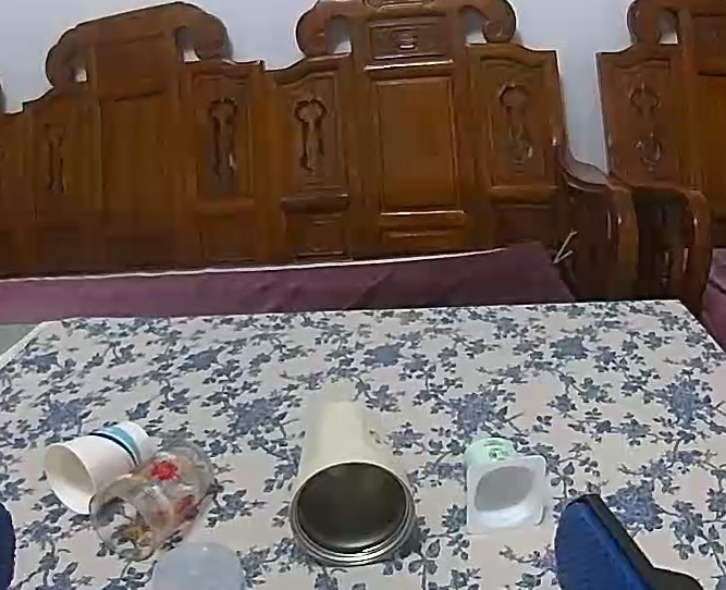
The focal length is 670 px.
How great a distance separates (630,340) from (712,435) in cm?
22.9

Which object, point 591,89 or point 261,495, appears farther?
point 591,89

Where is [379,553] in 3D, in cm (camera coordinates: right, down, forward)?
(1.5, 19.4, 48.1)

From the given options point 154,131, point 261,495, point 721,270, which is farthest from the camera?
point 154,131

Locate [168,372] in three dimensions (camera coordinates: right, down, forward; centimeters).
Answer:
(-24.3, 9.8, 81.3)

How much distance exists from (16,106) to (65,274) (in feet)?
1.77

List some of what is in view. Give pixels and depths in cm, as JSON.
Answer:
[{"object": "small green-white cup", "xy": [501, 482], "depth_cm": 49.9}, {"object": "cream steel tumbler", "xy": [348, 486], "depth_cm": 50.3}, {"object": "white paper cup", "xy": [93, 456], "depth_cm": 53.7}]

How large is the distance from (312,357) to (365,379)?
0.09 metres

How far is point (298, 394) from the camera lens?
745mm

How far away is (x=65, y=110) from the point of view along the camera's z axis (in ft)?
5.42

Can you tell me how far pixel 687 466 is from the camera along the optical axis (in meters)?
0.56

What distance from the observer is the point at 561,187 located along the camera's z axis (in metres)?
1.51

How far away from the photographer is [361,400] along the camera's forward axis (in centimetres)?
72.6

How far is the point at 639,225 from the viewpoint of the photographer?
112.6 centimetres

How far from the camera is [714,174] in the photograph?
1.47 metres

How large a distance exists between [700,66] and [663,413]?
1.17 m

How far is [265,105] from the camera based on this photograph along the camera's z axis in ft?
5.22
